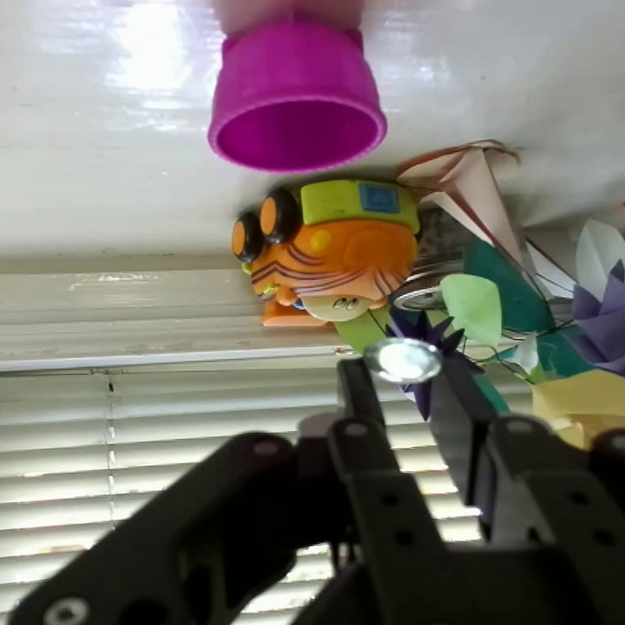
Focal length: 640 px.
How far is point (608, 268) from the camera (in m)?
0.380
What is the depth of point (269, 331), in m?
0.486
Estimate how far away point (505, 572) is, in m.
0.091
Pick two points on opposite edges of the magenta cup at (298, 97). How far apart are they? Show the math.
True size ≈ 5.1 cm
Endpoints: (217, 85), (380, 110)
Size in the image = sqrt((380 - 217)^2 + (110 - 85)^2) = 165 px
